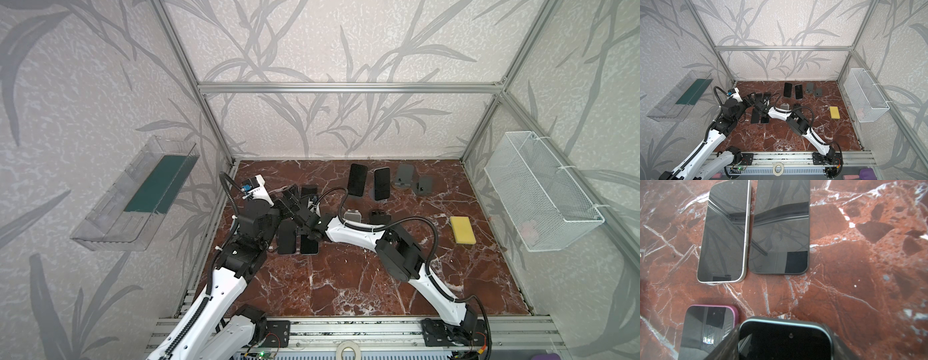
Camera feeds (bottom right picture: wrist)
How far off is the white-rimmed phone at pixel [725, 231] from whoever took this picture, in cm?
14.1
pointing at the black phone at pixel [782, 226]: required horizontal and vertical move
Measure in cm.
0.4 right / 7.7 up
Quick one: lateral offset from the jaws to the white-rimmed phone at pixel [725, 231], in cm?
7.3 left
How far away does the pink-cased phone at pixel [708, 329] sit from the point where this was shot, in cm?
11.5
Whether the pink-cased phone at pixel [708, 329] is to the gripper's right.
no
